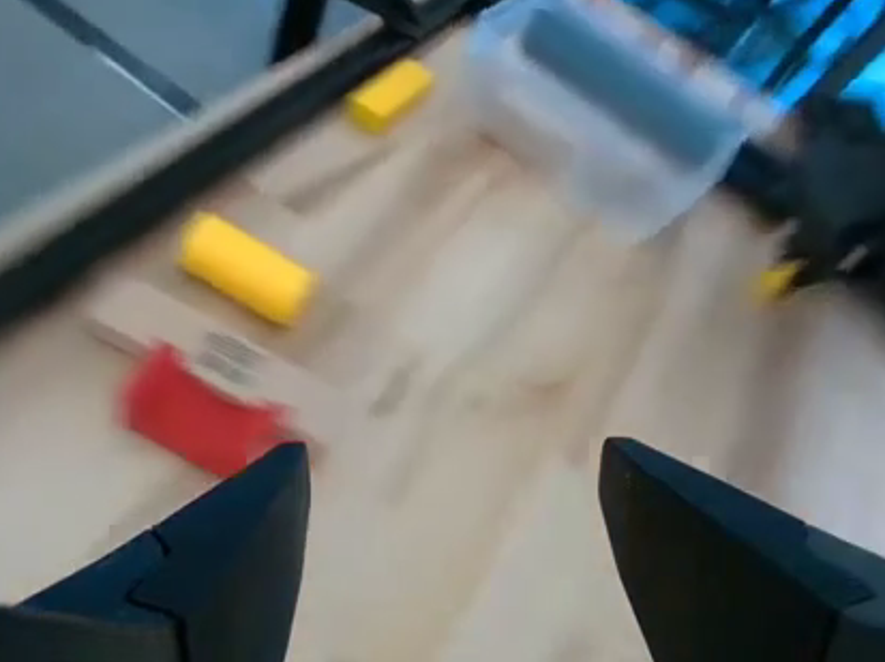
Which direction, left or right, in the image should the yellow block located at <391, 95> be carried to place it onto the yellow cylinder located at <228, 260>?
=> Left.
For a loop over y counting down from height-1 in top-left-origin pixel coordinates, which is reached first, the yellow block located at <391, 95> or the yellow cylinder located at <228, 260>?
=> The yellow cylinder.
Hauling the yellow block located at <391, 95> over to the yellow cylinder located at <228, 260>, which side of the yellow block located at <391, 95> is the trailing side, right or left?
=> Right.
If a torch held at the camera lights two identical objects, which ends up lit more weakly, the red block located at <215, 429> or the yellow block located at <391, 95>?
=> The yellow block.
